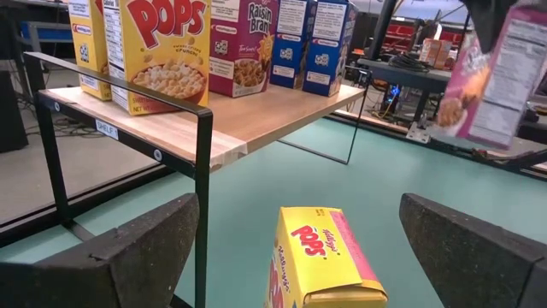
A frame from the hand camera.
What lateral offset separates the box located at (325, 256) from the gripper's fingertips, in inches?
0.6 in to the right
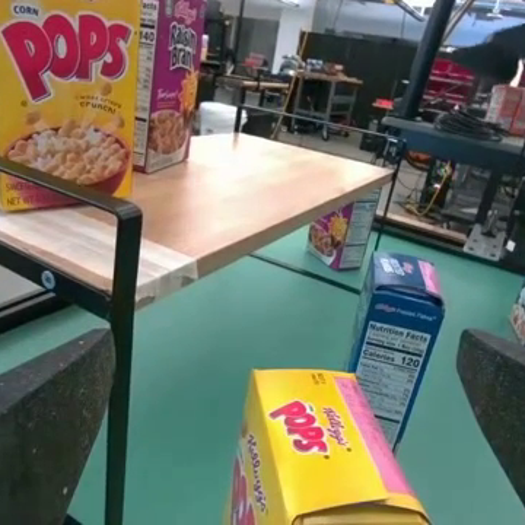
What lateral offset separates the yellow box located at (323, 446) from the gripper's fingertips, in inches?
0.6 in to the right
